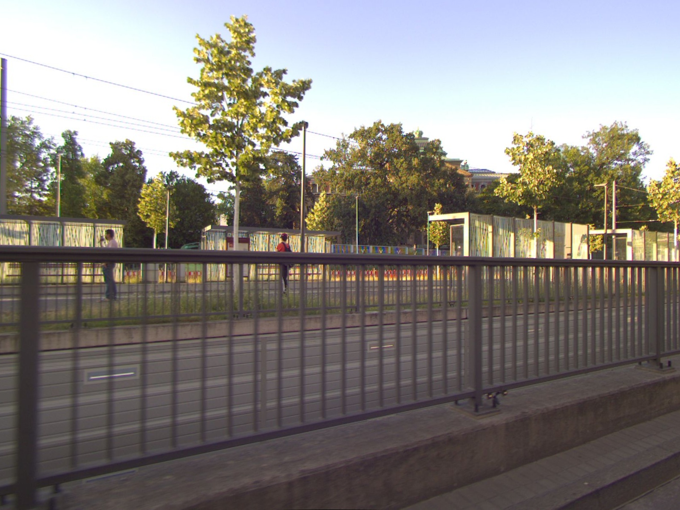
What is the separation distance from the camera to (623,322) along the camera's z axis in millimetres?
3814

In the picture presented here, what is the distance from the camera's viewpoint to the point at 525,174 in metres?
13.8

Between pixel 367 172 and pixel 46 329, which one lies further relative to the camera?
pixel 367 172

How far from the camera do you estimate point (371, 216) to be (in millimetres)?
61578

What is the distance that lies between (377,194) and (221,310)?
177ft

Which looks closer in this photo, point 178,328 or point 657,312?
point 657,312

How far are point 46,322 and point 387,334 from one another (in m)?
6.04

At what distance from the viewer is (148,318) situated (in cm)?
694

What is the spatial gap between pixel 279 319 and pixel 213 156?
3.76 metres

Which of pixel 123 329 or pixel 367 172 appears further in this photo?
pixel 367 172

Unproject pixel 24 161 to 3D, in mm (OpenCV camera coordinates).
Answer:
(-46111, -13083, 60584)

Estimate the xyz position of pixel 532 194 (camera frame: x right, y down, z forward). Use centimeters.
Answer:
(624, -189, 1372)

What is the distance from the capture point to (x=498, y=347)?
34.9ft

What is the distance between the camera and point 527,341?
36.5 ft

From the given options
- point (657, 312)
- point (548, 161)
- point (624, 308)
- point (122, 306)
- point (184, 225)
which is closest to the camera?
point (624, 308)

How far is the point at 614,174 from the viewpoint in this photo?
6556cm

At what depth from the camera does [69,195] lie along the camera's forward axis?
52994 mm

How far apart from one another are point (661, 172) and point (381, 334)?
17.8 m

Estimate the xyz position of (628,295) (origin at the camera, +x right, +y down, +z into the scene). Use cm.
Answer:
(263, 35, 385)

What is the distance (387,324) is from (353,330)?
84 centimetres

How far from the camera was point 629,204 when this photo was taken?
63.8 meters

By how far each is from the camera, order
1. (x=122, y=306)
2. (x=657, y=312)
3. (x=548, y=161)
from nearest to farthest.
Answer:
(x=657, y=312)
(x=122, y=306)
(x=548, y=161)

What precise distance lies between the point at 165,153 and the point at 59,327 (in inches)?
177
